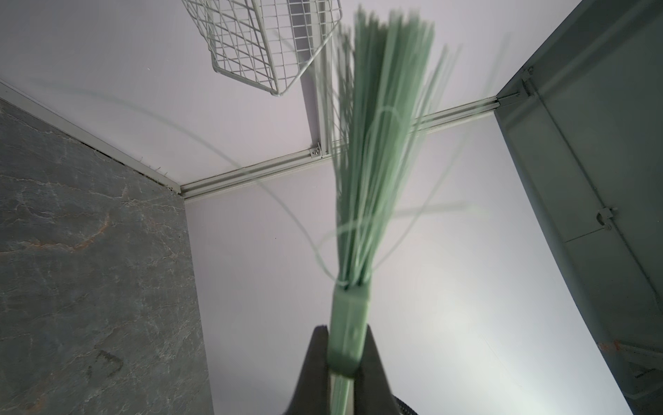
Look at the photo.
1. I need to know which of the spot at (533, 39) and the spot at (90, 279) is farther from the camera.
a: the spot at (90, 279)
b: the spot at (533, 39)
b
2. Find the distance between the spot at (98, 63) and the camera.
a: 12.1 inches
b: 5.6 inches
a
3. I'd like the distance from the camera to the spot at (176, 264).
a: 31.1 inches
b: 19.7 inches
b
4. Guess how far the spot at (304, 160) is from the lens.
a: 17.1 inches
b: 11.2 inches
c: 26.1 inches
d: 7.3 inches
c
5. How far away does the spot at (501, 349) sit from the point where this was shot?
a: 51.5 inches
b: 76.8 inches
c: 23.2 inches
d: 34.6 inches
c
